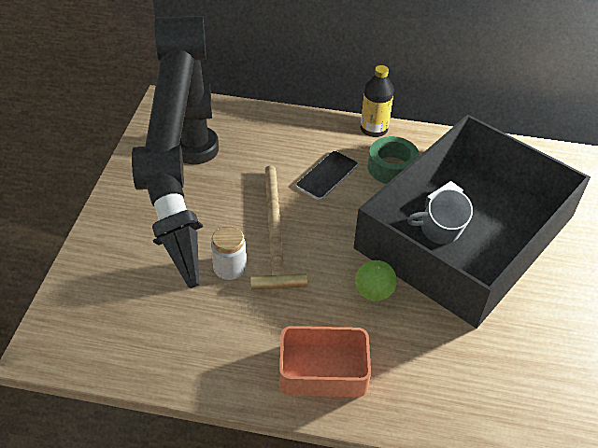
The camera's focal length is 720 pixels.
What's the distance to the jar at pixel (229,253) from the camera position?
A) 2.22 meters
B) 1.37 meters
B
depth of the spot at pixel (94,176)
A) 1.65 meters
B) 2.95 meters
B
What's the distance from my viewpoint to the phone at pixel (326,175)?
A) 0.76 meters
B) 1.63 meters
B
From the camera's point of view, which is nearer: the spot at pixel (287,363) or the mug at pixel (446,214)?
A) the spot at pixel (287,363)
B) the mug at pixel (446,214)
A
